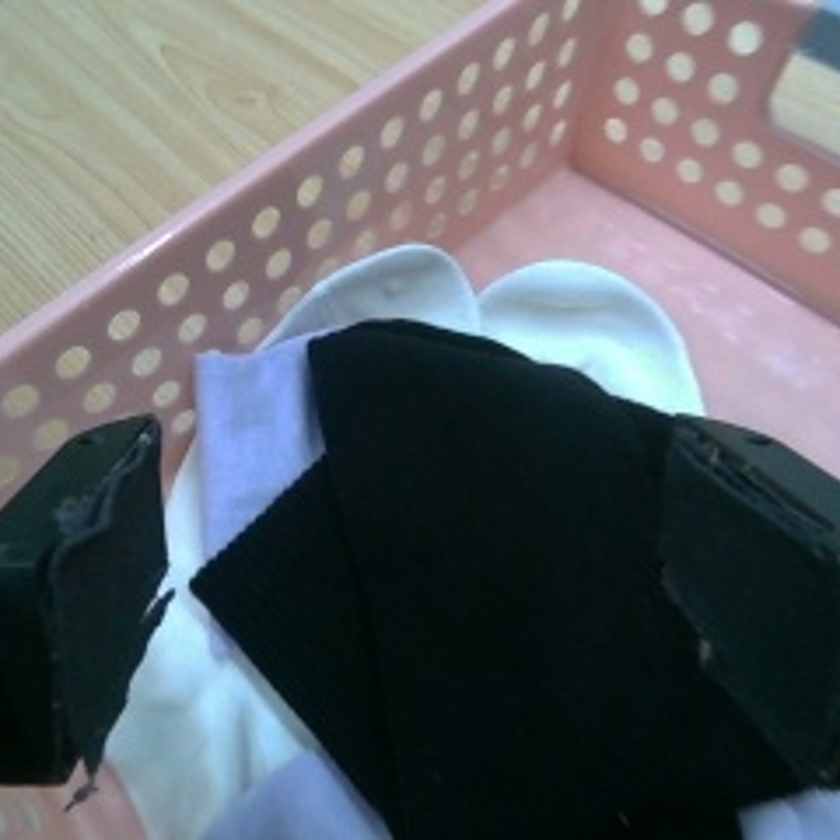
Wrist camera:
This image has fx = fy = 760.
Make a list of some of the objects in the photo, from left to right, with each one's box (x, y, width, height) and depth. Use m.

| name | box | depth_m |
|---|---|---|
| white sock | [105, 245, 375, 591] | 0.197 |
| black sock | [192, 322, 606, 514] | 0.195 |
| white sock | [480, 259, 224, 154] | 0.236 |

